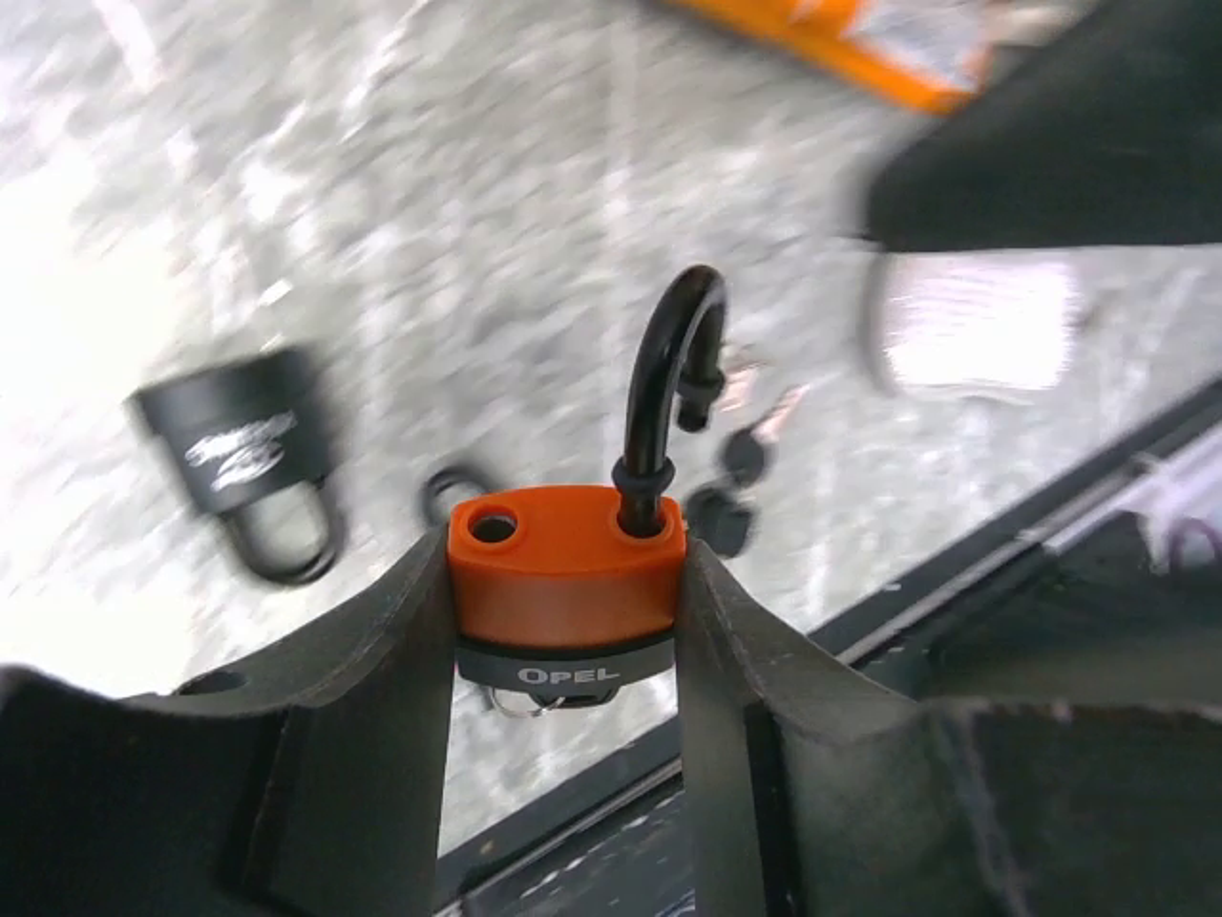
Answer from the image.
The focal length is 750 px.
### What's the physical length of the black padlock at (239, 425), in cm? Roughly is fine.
8 centimeters.

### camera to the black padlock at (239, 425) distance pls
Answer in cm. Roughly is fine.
26 centimeters.

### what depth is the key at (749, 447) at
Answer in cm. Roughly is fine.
37 centimeters.

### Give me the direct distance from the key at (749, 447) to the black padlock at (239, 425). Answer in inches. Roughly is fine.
9 inches.

